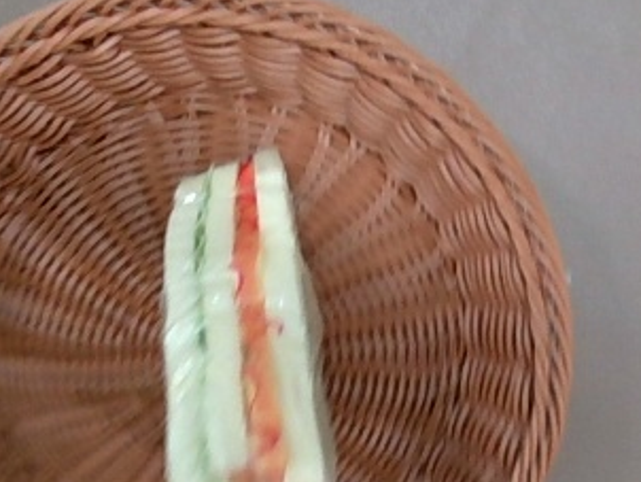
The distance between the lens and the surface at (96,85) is 13 inches.
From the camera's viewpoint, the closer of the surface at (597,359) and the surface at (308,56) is the surface at (308,56).
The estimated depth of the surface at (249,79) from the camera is 13 inches.
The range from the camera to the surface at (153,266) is 14 inches.
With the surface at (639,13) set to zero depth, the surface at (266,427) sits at -3 inches.
